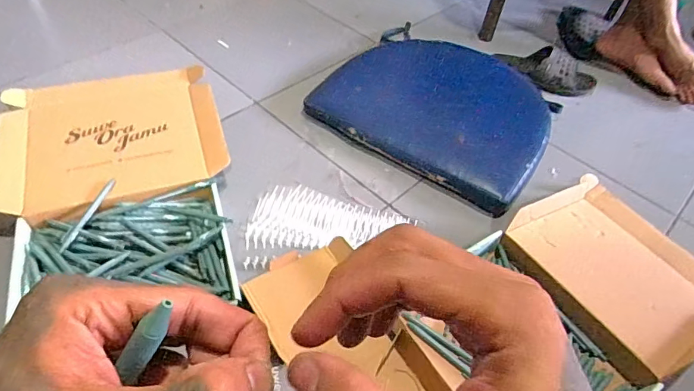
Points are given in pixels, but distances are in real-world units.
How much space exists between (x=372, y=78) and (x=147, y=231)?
55.0 cm

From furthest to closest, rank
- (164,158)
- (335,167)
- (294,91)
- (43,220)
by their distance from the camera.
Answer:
(294,91)
(335,167)
(164,158)
(43,220)

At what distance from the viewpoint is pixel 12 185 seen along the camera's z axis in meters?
0.746

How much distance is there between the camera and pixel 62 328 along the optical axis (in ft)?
0.499

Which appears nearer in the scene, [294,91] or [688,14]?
[294,91]

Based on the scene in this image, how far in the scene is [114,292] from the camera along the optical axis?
166 mm

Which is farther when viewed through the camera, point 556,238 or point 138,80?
point 138,80

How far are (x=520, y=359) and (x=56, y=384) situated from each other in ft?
0.481

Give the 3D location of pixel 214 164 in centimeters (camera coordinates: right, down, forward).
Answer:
(-23.8, -5.5, 82.5)

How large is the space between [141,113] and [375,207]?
478 mm

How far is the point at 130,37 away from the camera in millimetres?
1145

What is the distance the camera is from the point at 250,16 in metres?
1.278

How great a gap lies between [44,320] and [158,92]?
841 mm

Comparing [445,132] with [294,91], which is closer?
[445,132]

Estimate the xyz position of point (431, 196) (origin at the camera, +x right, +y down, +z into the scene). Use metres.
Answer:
(0.162, 0.003, 0.875)

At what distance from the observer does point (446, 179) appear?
2.885 feet

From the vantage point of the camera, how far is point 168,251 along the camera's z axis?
0.718 metres

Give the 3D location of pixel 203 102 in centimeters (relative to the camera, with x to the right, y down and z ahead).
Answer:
(-27.9, -18.1, 89.5)

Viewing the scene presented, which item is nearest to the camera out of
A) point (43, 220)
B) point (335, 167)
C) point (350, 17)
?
point (43, 220)

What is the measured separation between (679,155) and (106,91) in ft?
3.866

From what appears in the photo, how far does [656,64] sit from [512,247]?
26.88 inches

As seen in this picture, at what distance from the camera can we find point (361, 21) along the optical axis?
1261 millimetres

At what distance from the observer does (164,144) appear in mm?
836
